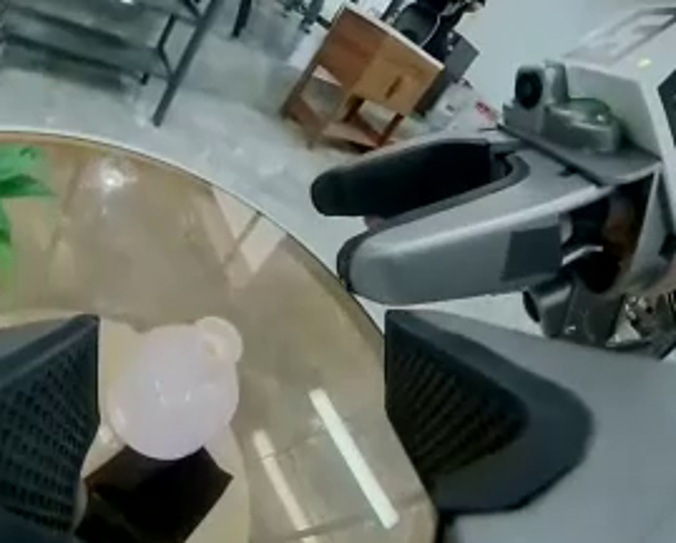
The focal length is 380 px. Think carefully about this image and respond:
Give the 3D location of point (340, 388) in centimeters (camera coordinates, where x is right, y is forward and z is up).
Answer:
(0.5, 50.3, -14.6)

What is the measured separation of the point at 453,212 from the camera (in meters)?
0.146

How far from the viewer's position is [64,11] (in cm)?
98.5

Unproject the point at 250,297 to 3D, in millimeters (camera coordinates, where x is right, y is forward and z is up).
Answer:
(-113, 507, -37)

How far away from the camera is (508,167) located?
0.591 feet

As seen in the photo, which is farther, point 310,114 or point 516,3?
point 516,3

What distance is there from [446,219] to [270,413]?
0.457 metres

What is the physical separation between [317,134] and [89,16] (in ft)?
4.307

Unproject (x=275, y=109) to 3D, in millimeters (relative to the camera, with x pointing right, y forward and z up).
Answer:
(-351, 2095, 943)

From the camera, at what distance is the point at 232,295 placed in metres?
0.505

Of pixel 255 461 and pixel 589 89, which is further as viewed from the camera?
pixel 255 461

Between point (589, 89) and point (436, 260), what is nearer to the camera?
point (436, 260)

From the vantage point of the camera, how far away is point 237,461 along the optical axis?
1.759ft

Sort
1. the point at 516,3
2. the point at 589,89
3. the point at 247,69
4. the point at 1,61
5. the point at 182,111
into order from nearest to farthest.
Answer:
the point at 589,89, the point at 1,61, the point at 182,111, the point at 247,69, the point at 516,3

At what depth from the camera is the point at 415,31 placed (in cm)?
262.3

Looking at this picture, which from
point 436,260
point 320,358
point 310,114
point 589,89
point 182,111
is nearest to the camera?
point 436,260

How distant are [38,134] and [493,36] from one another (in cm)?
458.0

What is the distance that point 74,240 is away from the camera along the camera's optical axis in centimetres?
38.7

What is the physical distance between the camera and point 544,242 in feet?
0.482

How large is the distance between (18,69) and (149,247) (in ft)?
3.807

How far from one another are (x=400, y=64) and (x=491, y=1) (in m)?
2.853

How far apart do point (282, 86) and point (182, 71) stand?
3.150 ft

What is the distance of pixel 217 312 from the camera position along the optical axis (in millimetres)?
514
